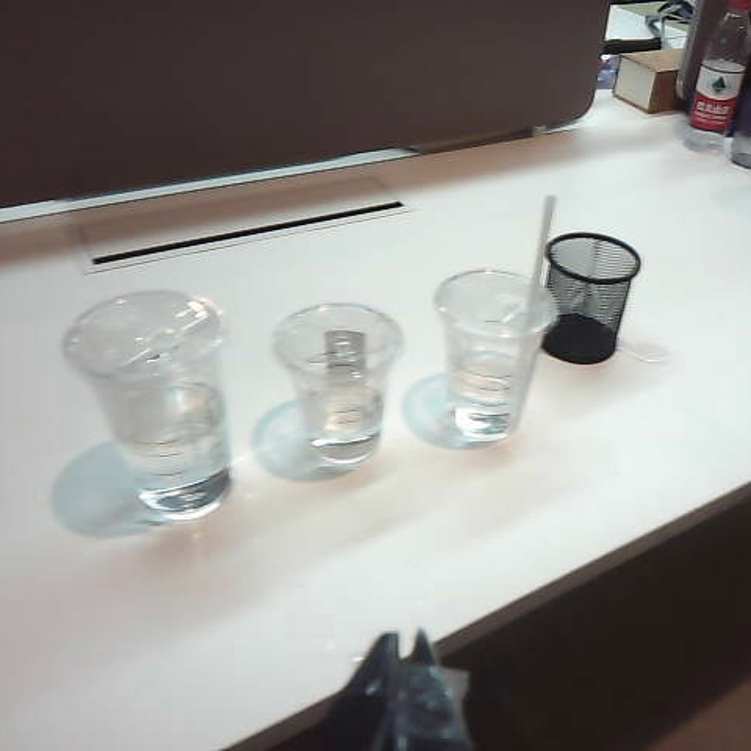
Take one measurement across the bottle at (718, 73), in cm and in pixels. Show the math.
Actual span ≈ 6.2 cm
Edges: (701, 69), (740, 79)
Span in pixels = √((740 − 701)² + (79 − 69)²) = 40 px
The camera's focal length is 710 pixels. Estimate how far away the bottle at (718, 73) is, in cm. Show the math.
Depth = focal length × actual span ÷ span in pixels = 710 × 6.2 ÷ 40 = 110.0 cm
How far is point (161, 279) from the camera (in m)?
0.767
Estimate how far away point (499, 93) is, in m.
1.078
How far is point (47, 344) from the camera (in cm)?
66.7
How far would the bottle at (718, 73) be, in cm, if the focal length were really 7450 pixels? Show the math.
Depth = focal length × actual span ÷ span in pixels = 7450 × 6.2 ÷ 40 = 1154.8 cm
